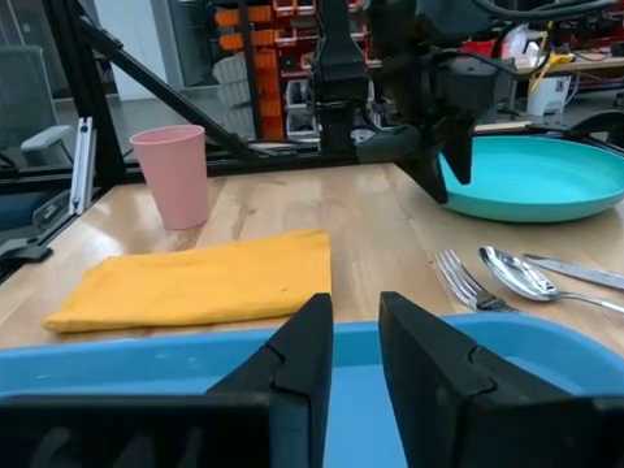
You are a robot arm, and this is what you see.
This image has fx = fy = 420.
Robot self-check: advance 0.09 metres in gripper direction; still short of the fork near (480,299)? yep
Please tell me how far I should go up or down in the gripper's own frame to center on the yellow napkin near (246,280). It's 11.2 centimetres down.
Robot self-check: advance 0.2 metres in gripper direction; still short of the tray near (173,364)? nope
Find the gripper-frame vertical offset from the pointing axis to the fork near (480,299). Shift 10.6 centimetres down.
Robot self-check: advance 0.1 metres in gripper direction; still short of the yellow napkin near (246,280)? yep
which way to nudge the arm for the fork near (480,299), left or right From what I can see, right.
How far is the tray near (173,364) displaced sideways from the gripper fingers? Probably 10.4 centimetres left.
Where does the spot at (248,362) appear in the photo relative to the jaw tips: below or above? The spot at (248,362) appears below the jaw tips in the photo.
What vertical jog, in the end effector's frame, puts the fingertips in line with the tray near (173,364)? It's 12.4 centimetres down.
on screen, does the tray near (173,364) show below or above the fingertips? The tray near (173,364) appears below the fingertips in the 2D image.
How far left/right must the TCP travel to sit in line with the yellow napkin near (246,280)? Something like 7.0 centimetres left.
